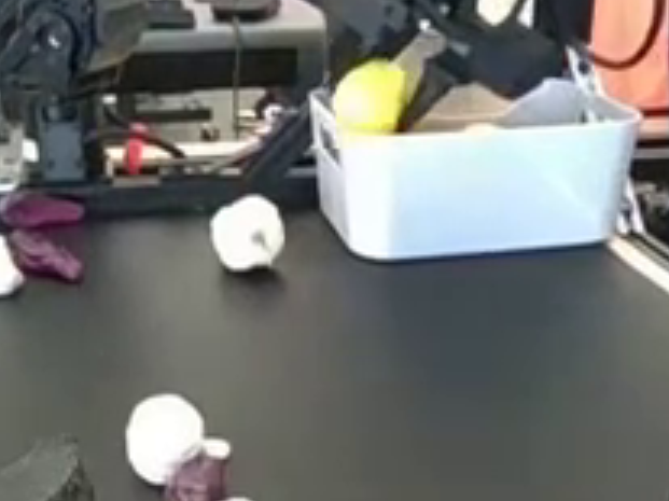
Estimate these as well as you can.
The distance from the camera to the opaque white rounded-corner tub at [479, 195] is 649 mm.
In camera coordinates, the spot at pixel [121, 211] has a depth of 732 mm.
The image puts the spot at pixel [324, 221] at a depth of 726 mm.
Between the spot at pixel [237, 415] and the spot at pixel [37, 331], the object deeper in the scene is the spot at pixel [37, 331].
The range from the camera to the spot at pixel [489, 276] is 634 mm.
The spot at pixel [253, 295] has a depth from the camera of 602 mm.
In camera coordinates, the spot at pixel [27, 302] has a depth of 586 mm.
The opaque white rounded-corner tub at [479, 195] lies at a distance from the spot at pixel [37, 331] of about 277 mm.
